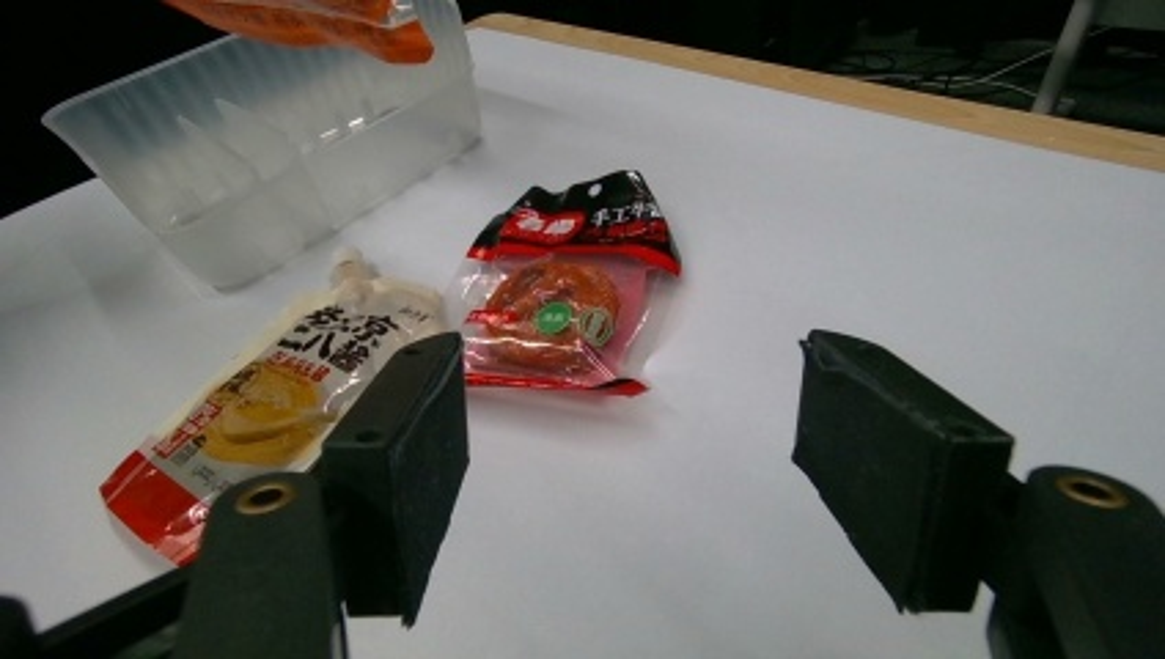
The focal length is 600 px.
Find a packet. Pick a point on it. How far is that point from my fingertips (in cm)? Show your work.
Where the fingertips would meet: pixel (628, 364), depth ~ 11.2 cm
Packet: pixel (254, 426), depth ~ 25.3 cm
Forward = object depth - fingertip depth = 25.3 - 11.2 = 14.1 cm
Right of the fingertips ~ -14.8 cm
Down from the fingertips ~ 3.5 cm
Distance = sqrt(forward**2 + right**2 + down**2) = sqrt(14.1**2 + (-14.8)**2 + 3.5**2) = 20.7 cm
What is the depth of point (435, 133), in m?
0.401
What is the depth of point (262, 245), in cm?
35.0
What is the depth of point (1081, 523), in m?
0.059
